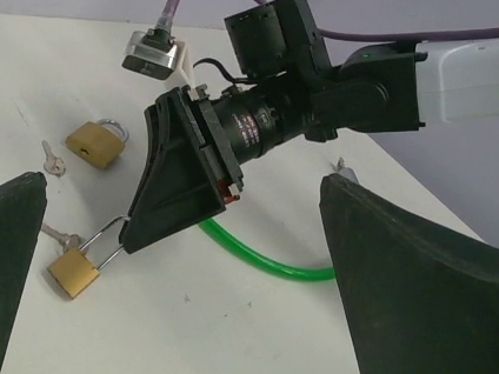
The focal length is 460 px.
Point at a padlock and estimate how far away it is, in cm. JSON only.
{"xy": [99, 140], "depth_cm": 45.9}
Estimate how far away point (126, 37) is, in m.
0.69
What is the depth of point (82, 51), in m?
0.60
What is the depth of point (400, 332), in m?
0.10
